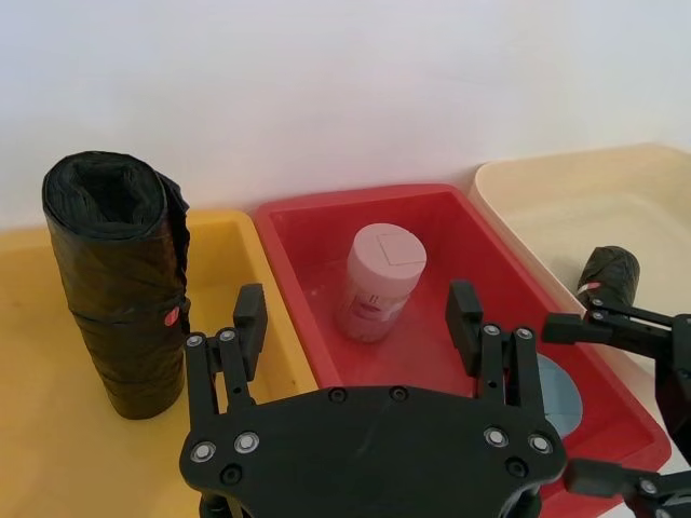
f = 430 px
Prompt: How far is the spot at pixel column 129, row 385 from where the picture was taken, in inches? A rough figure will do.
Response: 9 inches

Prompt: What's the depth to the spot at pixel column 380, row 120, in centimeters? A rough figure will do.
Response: 30 centimeters

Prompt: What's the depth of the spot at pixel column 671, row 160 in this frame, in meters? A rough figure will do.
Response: 0.57 meters

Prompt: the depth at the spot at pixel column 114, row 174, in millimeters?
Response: 160 millimeters

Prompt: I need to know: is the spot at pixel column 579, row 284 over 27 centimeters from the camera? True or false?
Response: True

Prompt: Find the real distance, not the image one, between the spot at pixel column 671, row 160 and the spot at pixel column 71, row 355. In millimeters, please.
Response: 710 millimeters

